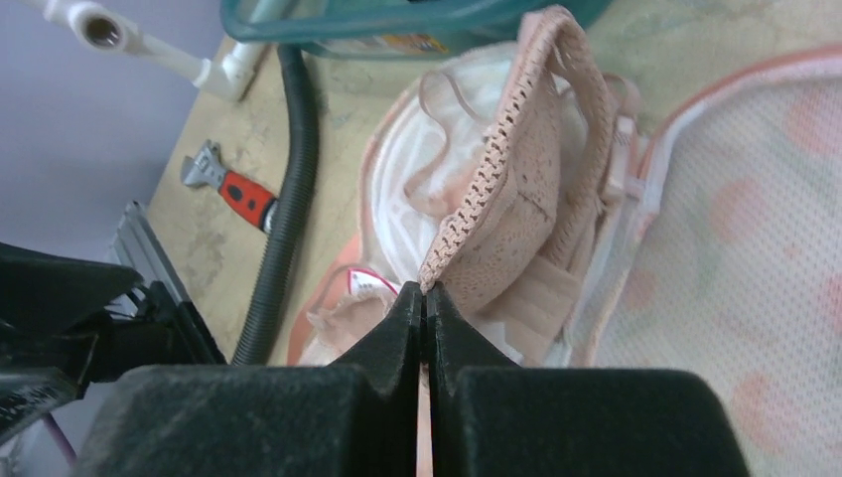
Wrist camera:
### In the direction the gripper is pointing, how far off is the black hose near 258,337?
79 millimeters

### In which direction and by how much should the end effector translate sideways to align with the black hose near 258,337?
left 137 millimeters

